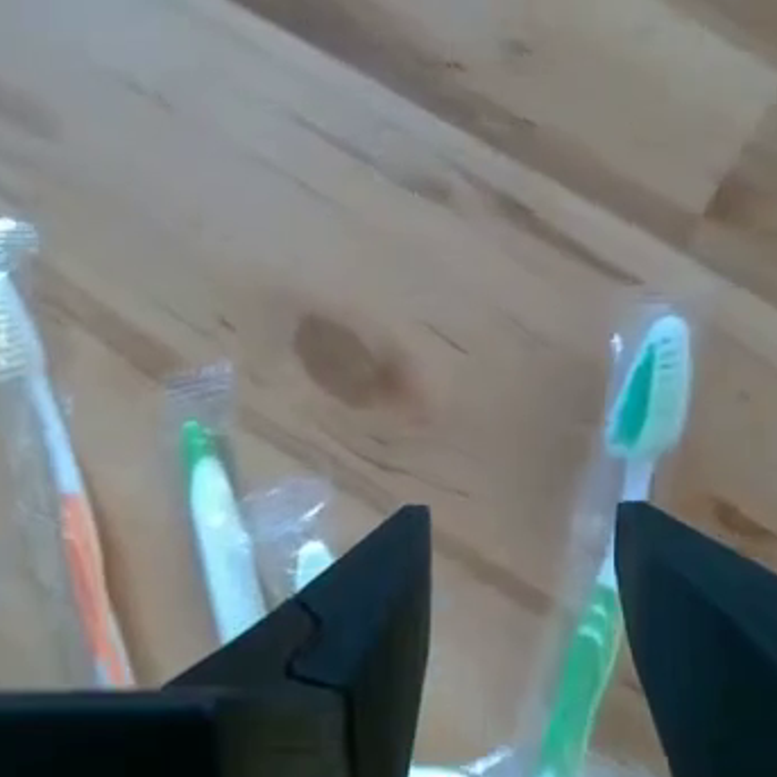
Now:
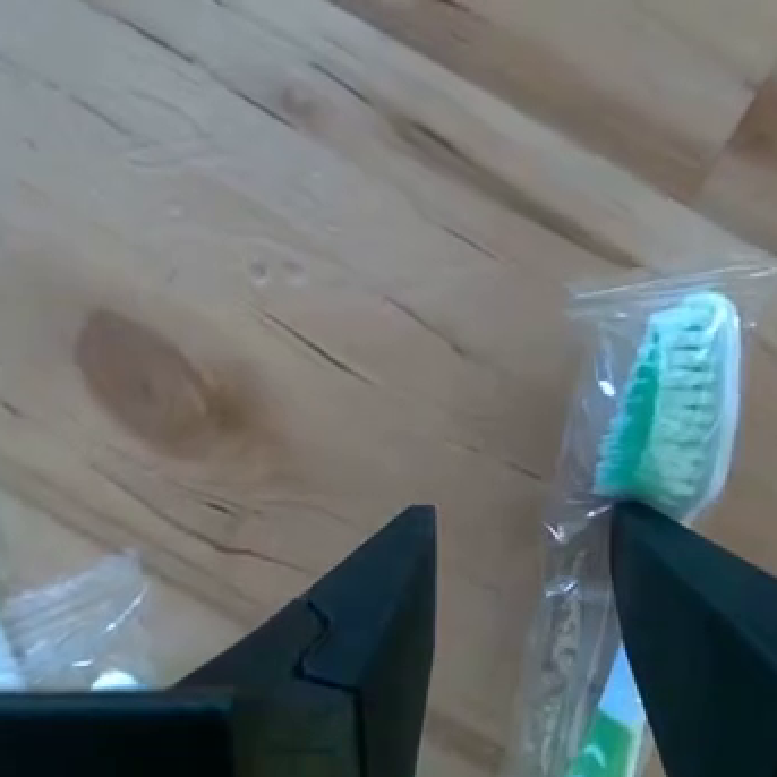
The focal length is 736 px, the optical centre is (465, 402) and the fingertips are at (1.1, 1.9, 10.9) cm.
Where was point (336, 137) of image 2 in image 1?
[460, 209]
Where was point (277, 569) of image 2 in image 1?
[413, 481]
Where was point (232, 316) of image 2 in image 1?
[391, 317]
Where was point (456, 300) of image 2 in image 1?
[534, 307]
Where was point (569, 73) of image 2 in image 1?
[606, 172]
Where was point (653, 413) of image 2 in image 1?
[646, 394]
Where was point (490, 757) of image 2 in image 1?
[537, 603]
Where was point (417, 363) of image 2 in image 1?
[508, 347]
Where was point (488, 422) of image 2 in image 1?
[552, 384]
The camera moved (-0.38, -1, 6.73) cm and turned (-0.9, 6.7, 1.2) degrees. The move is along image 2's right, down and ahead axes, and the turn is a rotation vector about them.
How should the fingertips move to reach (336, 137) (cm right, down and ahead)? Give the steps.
In image 1: (460, 209)
Lens distortion: small
Corrected for the turn = (460, 209) rotated by (0.9, -6.7, -1.2) degrees = (369, 196)
Parallax in y = 196 - 137 = 59 px
Pixels from centre = 196 - 402 = -206 px
Depth = (focal length × move down - pixels from centre × move ahead) / parallax = (736 × (-1) - (-206) × 6.73) / 59 = (-736 - (-1386.38)) / 59 = 650.38 / 59 = 11.0 cm
Right of the camera = (x - centre x) × depth / focal length = (336 - 465) × 11.0 / 736 = -1.9 cm
Down from the camera = (y - centre y) × depth / focal length = (137 - 402) × 11.0 / 736 = -4.0 cm
From the fingertips = (right, down, depth) - fingertips = (-1.9, -4.0, 11.0) - (1.1, 1.9, 10.9) = (-3.0, -5.9, 0.1) cm
Between the fingers? no
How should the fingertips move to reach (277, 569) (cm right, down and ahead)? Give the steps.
In image 1: (413, 481)
Lens distortion: small
Corrected for the turn = (413, 481) rotated by (0.9, -6.7, -1.2) degrees = (327, 472)
Parallax in y = 472 - 569 = -97 px
Pixels from centre = 472 - 402 = 70 px
Depth = (focal length × move down - pixels from centre × move ahead) / parallax = (736 × (-1) - 70 × 6.73) / (-97) = (-736 - 471.1) / (-97) = -1207.1 / (-97) = 12.4 cm
Right of the camera = (x - centre x) × depth / focal length = (277 - 465) × 12.4 / 736 = -3.2 cm
Down from the camera = (y - centre y) × depth / focal length = (569 - 402) × 12.4 / 736 = 2.8 cm
From the fingertips = (right, down, depth) - fingertips = (-3.2, 2.8, 12.4) - (1.1, 1.9, 10.9) = (-4.3, 0.9, 1.5) cm
Between the fingers? maybe
